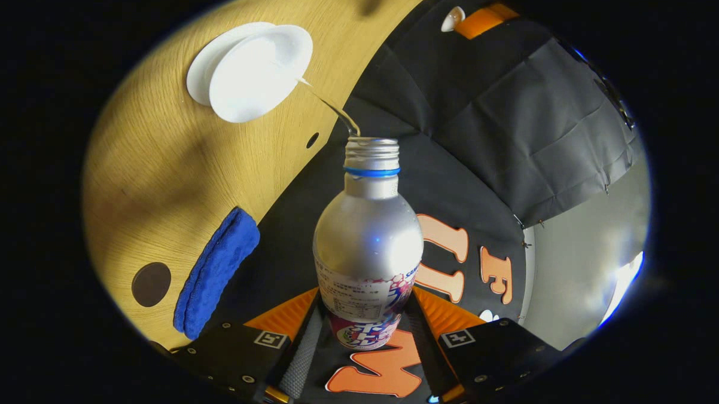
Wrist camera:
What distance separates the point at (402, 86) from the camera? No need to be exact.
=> Approximately 24 inches.
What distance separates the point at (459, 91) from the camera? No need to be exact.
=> Approximately 23 inches.
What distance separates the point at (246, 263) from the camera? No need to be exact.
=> Approximately 16 inches.
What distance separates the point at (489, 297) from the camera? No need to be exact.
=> Approximately 22 inches.
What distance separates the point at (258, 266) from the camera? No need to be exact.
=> Approximately 16 inches.
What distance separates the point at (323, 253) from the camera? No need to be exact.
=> Approximately 4 inches.
